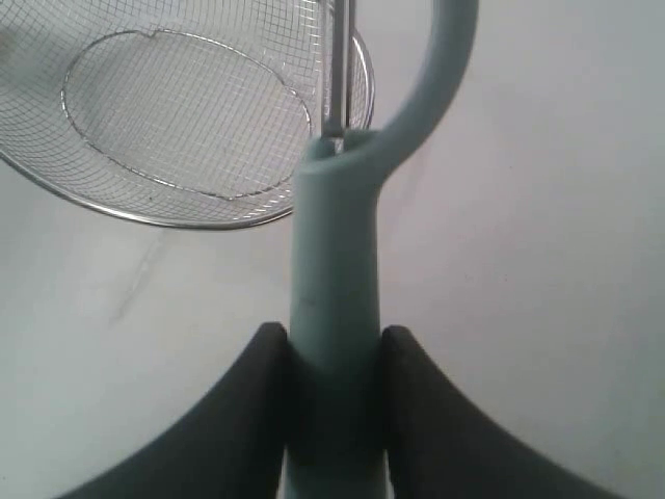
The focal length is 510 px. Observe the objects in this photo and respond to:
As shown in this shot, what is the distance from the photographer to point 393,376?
0.316 ft

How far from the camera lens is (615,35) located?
1.334ft

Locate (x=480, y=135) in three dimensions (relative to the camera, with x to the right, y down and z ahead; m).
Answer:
(0.113, -0.069, 0.390)

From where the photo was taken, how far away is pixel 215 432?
0.07m

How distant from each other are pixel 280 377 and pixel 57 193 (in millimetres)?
292

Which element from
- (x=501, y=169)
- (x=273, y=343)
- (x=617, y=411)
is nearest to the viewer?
(x=273, y=343)

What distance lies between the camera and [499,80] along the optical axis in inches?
15.86

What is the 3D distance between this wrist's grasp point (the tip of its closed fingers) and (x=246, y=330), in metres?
0.25

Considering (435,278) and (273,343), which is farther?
(435,278)

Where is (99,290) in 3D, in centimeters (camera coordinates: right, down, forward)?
(-16.5, 4.5, 36.6)

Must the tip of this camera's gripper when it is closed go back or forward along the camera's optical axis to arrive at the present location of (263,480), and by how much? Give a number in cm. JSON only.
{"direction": "back", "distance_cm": 3.5}

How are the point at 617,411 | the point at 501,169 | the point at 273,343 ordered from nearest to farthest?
the point at 273,343, the point at 617,411, the point at 501,169

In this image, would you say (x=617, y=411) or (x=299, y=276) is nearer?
(x=299, y=276)

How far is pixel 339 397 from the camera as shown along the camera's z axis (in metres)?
0.10

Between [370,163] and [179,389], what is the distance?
0.29 m

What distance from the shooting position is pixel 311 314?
106mm

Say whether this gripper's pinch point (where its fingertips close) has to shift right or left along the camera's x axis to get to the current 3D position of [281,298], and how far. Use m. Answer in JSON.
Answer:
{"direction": "left", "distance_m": 0.035}

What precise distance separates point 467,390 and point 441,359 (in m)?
0.03

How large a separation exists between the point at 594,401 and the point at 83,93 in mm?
433

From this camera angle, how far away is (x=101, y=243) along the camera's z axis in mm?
377

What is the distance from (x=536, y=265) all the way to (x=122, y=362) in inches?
11.49

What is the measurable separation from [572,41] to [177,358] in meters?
0.38

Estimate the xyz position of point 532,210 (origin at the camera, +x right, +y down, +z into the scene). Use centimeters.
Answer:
(14.4, -1.2, 36.9)

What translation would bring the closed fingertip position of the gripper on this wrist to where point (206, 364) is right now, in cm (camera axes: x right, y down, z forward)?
(-8.4, 6.1, 22.8)

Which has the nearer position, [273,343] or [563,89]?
[273,343]

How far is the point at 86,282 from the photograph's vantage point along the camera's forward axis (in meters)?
0.37

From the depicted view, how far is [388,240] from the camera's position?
1.216 feet
